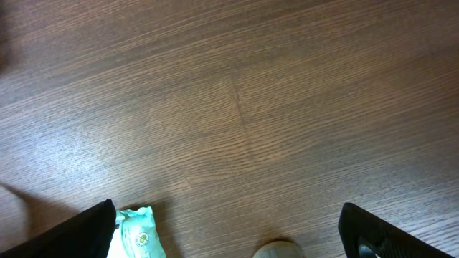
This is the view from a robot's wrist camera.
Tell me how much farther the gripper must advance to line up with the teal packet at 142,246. I'd say 7.7 cm.
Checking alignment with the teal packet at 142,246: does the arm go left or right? I'm going with left.
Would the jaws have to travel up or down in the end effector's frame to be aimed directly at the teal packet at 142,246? Move down.
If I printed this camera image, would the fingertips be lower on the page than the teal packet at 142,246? No.
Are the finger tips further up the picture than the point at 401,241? Yes.
